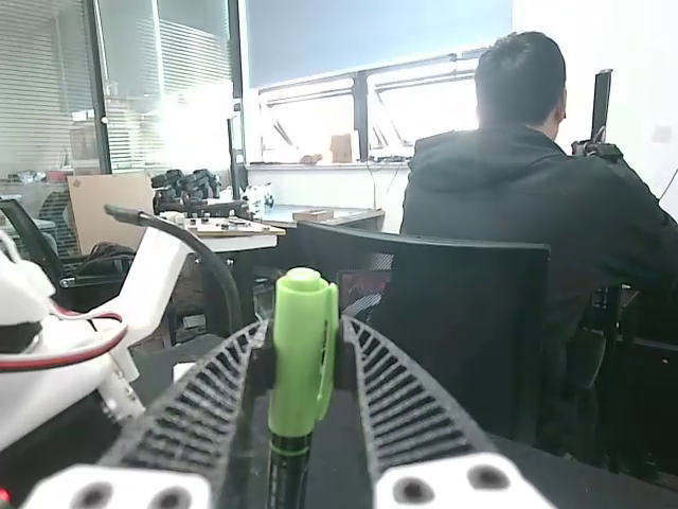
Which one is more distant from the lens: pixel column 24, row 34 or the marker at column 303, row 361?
pixel column 24, row 34
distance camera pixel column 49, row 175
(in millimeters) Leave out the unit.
2845
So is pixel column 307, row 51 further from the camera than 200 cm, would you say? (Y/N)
Y.
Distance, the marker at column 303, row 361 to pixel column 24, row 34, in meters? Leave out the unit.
3.384
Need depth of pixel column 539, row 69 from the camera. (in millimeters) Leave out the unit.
813
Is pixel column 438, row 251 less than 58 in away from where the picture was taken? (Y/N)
Y.
